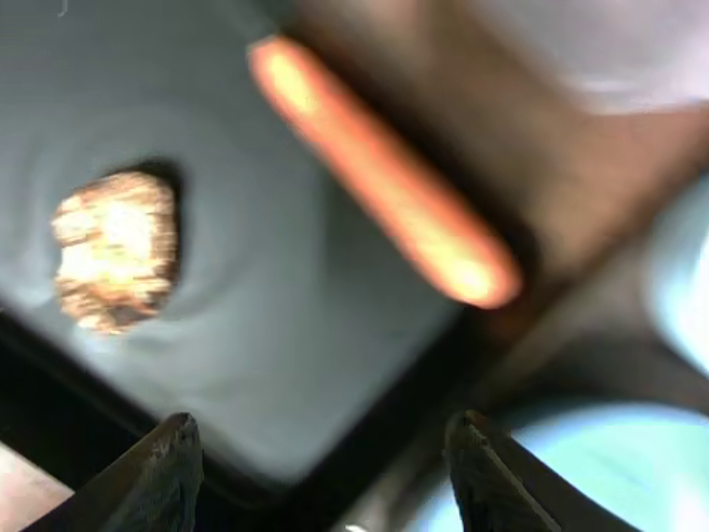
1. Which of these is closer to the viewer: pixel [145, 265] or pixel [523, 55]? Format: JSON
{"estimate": "pixel [145, 265]"}
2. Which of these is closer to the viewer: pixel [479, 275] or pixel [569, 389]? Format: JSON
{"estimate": "pixel [479, 275]"}
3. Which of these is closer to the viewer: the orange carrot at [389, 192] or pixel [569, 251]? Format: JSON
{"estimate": "orange carrot at [389, 192]"}
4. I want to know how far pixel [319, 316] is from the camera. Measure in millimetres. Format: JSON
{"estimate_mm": 213}
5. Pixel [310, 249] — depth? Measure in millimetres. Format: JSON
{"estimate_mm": 208}
